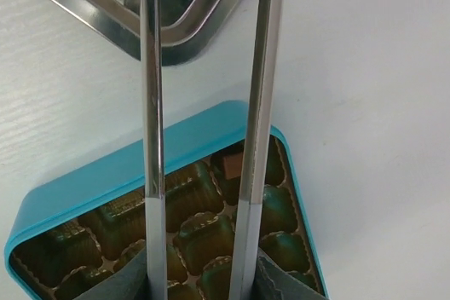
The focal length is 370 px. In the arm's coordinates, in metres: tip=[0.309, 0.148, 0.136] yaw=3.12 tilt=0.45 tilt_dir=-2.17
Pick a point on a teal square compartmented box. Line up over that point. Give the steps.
Teal square compartmented box: pixel (77, 230)
Spot straight below the gripper: (201, 247)
Gap right in the image ≈ -0.057 m
Gap up in the image ≈ -0.041 m, ignoring height (the point only appears above the landing spot because of the viewpoint)
Image right, in the arm's axes = (cos(yaw), sin(yaw)) = (cos(3.12), sin(3.12)) = (-1.000, 0.022)
Image up, in the arm's axes = (-sin(yaw), cos(yaw)) = (-0.022, -1.000)
Move = gap right · image right + gap up · image up = -0.057 · (-1.000, 0.022) + (-0.041) · (-0.022, -1.000) = (0.058, 0.040) m
New position = tip + move = (0.309, 0.148) + (0.058, 0.040) = (0.367, 0.188) m
Length of the move = √(0.058² + 0.040²) = 0.070 m
Lined up before the move (within 0.02 m)? 0.070 ≥ 0.02, so no
